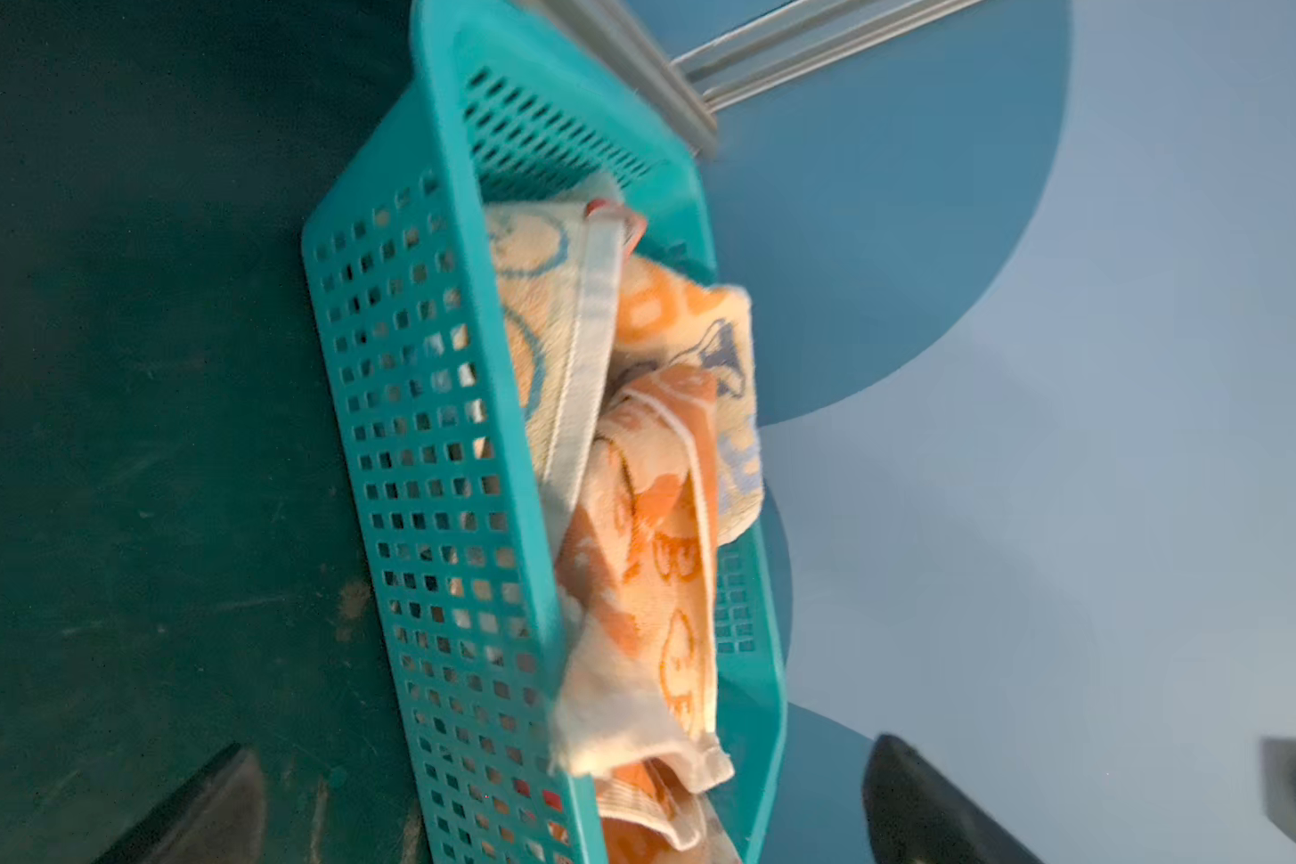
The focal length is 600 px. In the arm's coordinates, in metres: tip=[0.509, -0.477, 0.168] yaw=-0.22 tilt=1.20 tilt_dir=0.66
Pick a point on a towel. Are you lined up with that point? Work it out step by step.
Towel: pixel (684, 322)
Spot straight below the gripper: (129, 682)
Error right in the picture ≈ 0.170 m
Error up in the picture ≈ 0.139 m
Picture right, in the arm's axes = (cos(yaw), sin(yaw)) = (cos(-0.22), sin(-0.22)) = (0.976, -0.218)
Picture up, in the arm's axes = (-sin(yaw), cos(yaw)) = (0.218, 0.976)
Move = error right * picture right + error up * picture up = 0.170 * (0.976, -0.218) + 0.139 * (0.218, 0.976) = (0.196, 0.099) m
New position = tip + move = (0.509, -0.477) + (0.196, 0.099) = (0.705, -0.378) m
Distance to move = sqrt(0.196^2 + 0.099^2) = 0.220 m
Lined up (within 0.02 m)? 0.220 >= 0.02, so no
